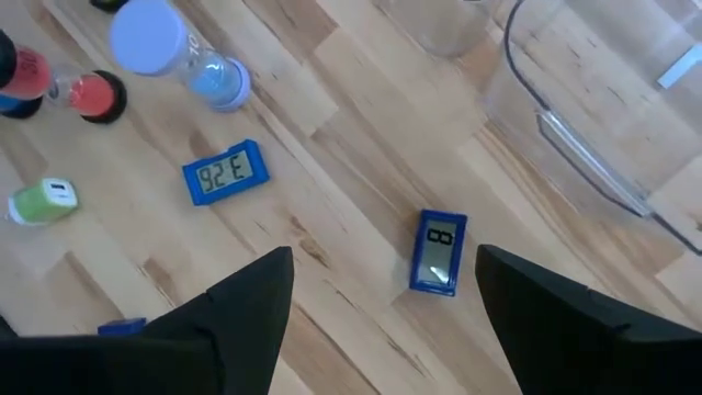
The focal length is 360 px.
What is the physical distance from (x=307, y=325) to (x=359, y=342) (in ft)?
0.147

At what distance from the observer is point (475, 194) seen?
0.276 meters

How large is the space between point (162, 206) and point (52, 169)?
0.374ft

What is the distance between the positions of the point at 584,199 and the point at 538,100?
0.271 ft

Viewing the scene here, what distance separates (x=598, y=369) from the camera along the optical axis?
0.200 ft

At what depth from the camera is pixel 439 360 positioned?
0.282 meters

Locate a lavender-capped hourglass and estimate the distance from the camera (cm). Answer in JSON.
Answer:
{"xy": [177, 55], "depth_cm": 20.2}

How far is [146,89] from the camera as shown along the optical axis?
0.306 m

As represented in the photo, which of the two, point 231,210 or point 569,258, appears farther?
point 231,210

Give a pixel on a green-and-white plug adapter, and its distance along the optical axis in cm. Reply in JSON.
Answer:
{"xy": [44, 200], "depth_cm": 28.9}

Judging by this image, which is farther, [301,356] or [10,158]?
[10,158]

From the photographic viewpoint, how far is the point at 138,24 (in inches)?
7.94

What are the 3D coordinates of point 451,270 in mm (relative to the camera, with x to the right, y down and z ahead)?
(70, 55, 265)

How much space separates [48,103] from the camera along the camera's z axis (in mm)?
317

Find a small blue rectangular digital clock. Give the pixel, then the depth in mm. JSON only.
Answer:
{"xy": [439, 255], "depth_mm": 267}

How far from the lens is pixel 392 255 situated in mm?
284

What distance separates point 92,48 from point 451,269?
360mm

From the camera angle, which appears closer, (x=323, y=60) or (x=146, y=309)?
(x=323, y=60)

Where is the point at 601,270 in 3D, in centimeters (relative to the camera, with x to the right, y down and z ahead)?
(18.4, 5.5, 26.6)

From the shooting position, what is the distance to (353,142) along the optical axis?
286 mm
